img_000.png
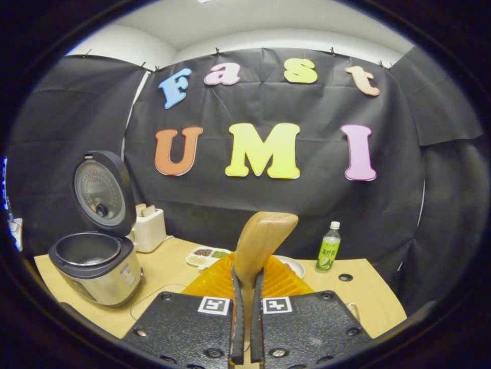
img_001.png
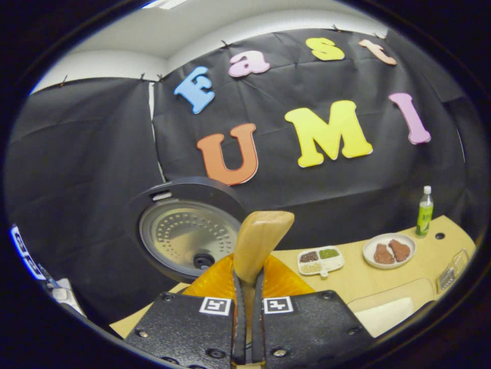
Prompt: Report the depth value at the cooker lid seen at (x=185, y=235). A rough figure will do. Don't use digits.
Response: Twenty-one centimetres.

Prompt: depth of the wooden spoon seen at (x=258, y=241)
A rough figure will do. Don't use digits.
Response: Nine centimetres.

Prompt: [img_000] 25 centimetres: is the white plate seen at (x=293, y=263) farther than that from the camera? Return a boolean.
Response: True

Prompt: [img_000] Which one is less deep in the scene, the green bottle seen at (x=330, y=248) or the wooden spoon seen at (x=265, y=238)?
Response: The wooden spoon.

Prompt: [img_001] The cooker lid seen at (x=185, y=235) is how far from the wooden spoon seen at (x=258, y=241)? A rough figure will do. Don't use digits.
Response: Fifteen centimetres.

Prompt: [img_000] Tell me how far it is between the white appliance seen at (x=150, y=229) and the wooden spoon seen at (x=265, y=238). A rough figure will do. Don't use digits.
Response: Sixty-one centimetres.

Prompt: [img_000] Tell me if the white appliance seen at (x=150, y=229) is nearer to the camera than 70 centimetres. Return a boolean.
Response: True

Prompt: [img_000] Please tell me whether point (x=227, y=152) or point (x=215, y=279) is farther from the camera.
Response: Point (x=227, y=152).

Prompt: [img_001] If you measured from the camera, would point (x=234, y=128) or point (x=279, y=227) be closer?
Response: Point (x=279, y=227).

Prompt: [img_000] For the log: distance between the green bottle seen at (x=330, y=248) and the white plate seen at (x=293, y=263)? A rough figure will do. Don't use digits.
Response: Fourteen centimetres.

